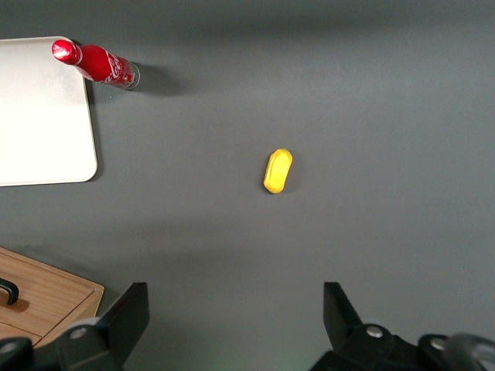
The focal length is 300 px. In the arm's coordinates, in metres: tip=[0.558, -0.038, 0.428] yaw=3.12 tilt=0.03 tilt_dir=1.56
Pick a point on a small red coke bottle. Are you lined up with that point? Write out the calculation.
Small red coke bottle: pixel (100, 66)
Spot straight below the gripper: (247, 177)
Offset right in the picture ≈ -0.206 m
Offset up in the picture ≈ 0.184 m
Picture right, in the arm's axes = (cos(yaw), sin(yaw)) = (cos(3.12), sin(3.12)) = (-1.000, 0.022)
Picture up, in the arm's axes = (-sin(yaw), cos(yaw)) = (-0.022, -1.000)
Move = offset right × picture right + offset up × picture up = -0.206 × (-1.000, 0.022) + 0.184 × (-0.022, -1.000) = (0.202, -0.189) m
Goal = tip + move = (0.558, -0.038) + (0.202, -0.189) = (0.760, -0.227) m
Length of the move = √(0.202² + (-0.189)²) = 0.277 m
Lined up (within 0.02 m)? 0.277 ≥ 0.02, so no
